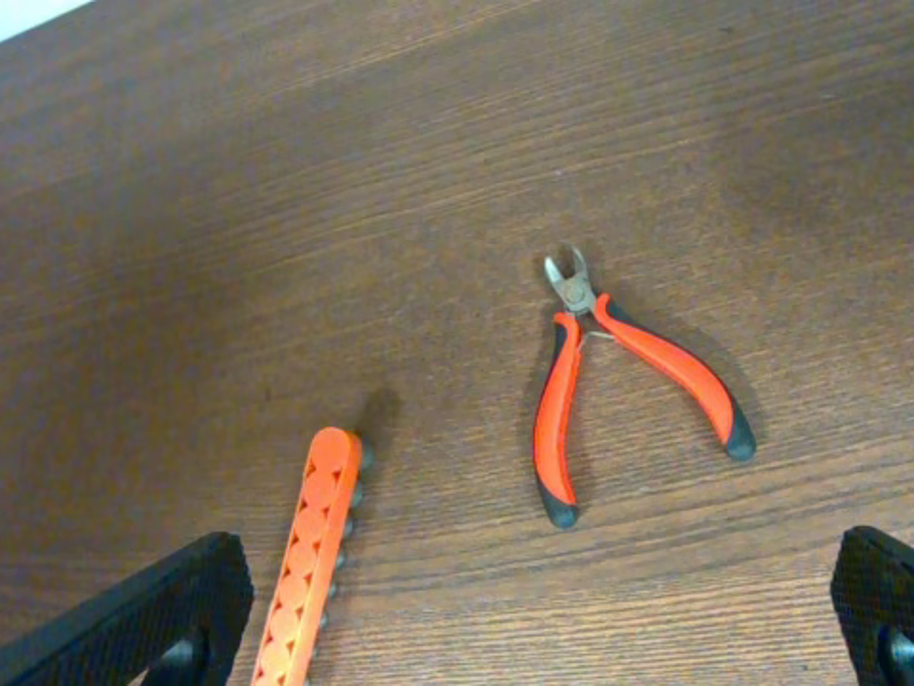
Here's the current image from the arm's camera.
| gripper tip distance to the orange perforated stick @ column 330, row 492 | 17.7 centimeters |
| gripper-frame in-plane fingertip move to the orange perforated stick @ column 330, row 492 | left 8.6 centimeters / down 9.0 centimeters |
